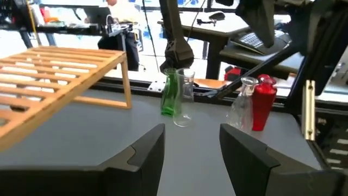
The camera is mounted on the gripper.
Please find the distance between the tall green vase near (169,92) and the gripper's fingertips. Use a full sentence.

From the fingertips, the distance to the tall green vase near (169,92) comes to 371 millimeters.

